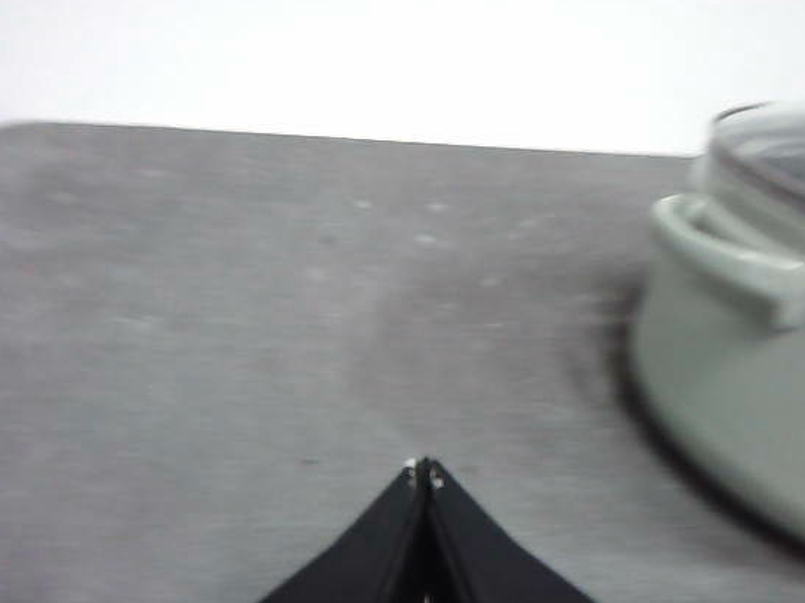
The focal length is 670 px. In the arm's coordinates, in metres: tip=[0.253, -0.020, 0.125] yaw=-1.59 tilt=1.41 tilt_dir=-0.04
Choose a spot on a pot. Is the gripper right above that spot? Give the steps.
Pot: pixel (767, 393)
Going straight down, the gripper lands: below the image
Gap right in the image ≈ 0.140 m
Gap up in the image ≈ 0.116 m
Image right, in the arm's axes = (cos(yaw), sin(yaw)) = (cos(-1.59), sin(-1.59)) = (-0.019, -1.000)
Image up, in the arm's axes = (-sin(yaw), cos(yaw)) = (1.000, -0.019)
Move = gap right × image right + gap up × image up = 0.140 × (-0.019, -1.000) + 0.116 × (1.000, -0.019) = (0.113, -0.142) m
Goal = tip + move = (0.253, -0.020) + (0.113, -0.142) = (0.366, -0.162) m
Distance to move = √(0.113² + (-0.142)²) = 0.181 m
Lined up (within 0.02 m)? 0.181 ≥ 0.02, so no
